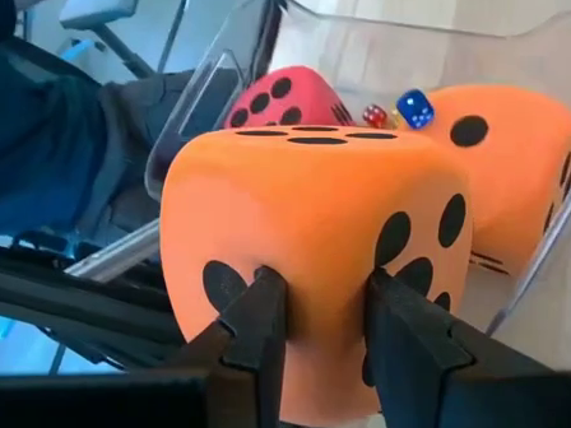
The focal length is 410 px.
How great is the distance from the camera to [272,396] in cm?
7.5

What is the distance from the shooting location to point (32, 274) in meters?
0.249

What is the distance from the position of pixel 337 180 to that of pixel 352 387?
0.054 metres

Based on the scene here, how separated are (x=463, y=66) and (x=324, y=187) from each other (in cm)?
25.5

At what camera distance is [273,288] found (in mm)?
90

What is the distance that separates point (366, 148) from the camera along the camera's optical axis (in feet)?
0.357

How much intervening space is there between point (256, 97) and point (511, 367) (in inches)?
9.36

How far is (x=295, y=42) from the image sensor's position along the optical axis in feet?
1.350

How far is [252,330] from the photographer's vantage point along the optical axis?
7.0 cm

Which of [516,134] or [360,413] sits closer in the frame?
[360,413]

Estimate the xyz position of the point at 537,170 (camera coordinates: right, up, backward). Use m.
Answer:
(0.103, 0.018, -0.167)

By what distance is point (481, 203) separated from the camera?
0.174 meters

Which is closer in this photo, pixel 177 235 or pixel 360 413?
pixel 360 413

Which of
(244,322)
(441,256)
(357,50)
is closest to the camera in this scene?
(244,322)

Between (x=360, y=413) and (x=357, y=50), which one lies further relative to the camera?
(x=357, y=50)

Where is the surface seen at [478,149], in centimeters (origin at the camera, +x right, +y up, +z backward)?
(8.7, 2.9, -18.4)

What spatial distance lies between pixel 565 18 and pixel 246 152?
0.274m

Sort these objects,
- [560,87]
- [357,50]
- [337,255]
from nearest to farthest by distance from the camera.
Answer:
[337,255]
[560,87]
[357,50]

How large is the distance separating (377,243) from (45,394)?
80mm

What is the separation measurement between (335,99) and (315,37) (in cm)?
18.0

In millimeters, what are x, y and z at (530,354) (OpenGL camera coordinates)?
(133, -76, -221)

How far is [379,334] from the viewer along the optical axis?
8.9 centimetres

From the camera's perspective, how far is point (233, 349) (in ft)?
0.209
